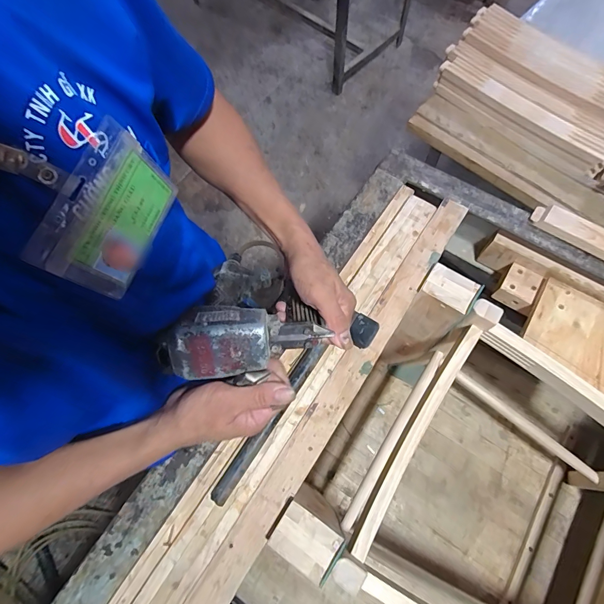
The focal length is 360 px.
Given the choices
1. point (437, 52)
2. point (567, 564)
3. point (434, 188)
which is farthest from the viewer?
point (437, 52)

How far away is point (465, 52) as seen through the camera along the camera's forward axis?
0.817 m

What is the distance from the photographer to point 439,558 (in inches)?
32.56

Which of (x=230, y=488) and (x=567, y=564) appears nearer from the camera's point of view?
(x=230, y=488)

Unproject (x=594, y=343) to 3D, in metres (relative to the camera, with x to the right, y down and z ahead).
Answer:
(0.490, 0.070, 0.611)

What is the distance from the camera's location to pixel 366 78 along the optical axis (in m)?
1.967

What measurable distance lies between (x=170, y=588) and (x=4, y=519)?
0.812 feet

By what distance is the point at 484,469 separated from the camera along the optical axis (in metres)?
0.897

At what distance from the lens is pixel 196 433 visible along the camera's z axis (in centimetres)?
34.8

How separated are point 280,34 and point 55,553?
2.595 meters

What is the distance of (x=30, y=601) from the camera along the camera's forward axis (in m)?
1.129

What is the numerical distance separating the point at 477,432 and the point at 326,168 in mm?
1295

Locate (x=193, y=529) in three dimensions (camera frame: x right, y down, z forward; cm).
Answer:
(-14.7, 30.8, 49.4)

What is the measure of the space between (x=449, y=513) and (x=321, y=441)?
554mm

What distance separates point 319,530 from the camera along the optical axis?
47.0 cm

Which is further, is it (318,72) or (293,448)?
(318,72)

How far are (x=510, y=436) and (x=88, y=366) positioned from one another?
98.5 cm

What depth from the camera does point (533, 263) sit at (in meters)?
0.669

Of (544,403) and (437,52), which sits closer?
(544,403)

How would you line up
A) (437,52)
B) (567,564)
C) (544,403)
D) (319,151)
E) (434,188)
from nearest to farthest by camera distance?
(434,188)
(567,564)
(544,403)
(319,151)
(437,52)

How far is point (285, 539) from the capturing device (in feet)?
1.533

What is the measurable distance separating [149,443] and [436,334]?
1.706 ft

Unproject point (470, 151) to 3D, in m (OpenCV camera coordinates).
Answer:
(0.371, -0.331, 0.800)
